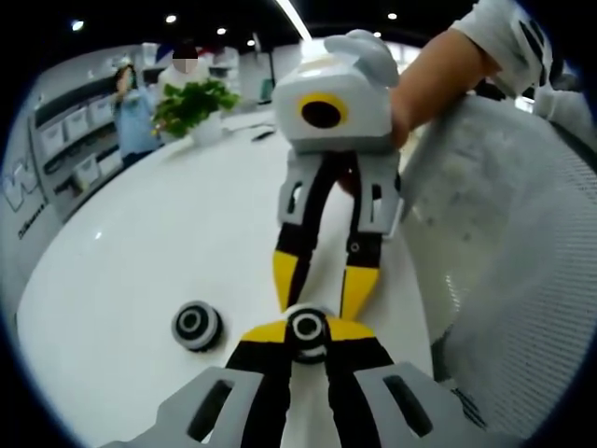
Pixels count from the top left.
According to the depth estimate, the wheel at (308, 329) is twelve centimetres from the camera.
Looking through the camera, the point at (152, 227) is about twenty-six centimetres away.
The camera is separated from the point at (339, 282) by seventeen centimetres.
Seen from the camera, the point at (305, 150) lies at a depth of fifteen centimetres.
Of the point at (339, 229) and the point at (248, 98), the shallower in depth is the point at (339, 229).
